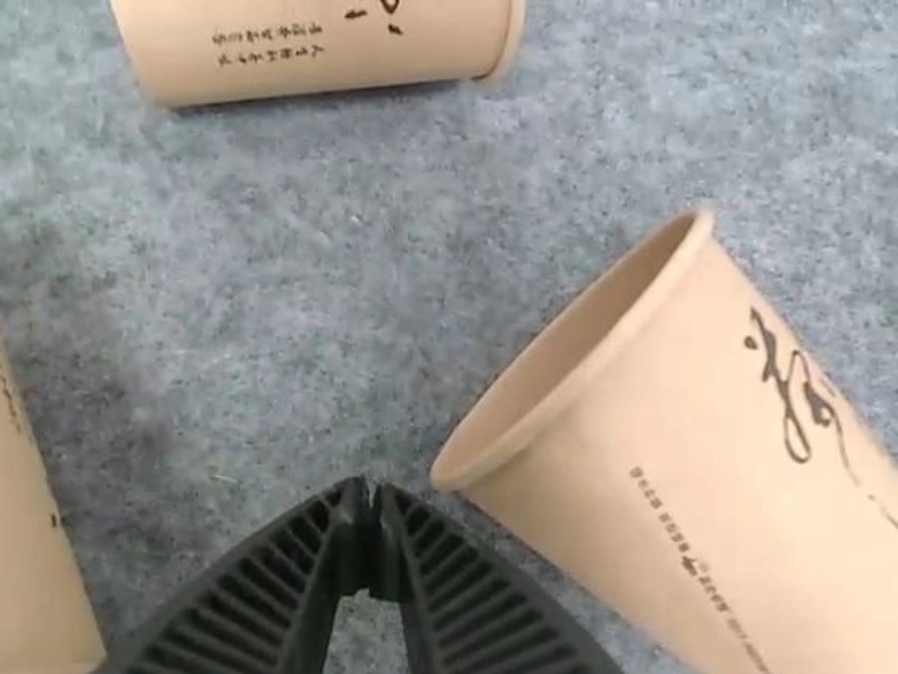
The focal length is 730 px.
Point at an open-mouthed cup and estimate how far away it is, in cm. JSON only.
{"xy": [698, 468], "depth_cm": 11.5}
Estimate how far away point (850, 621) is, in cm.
11.8
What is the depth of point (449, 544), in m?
0.11
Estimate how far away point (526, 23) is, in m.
0.22
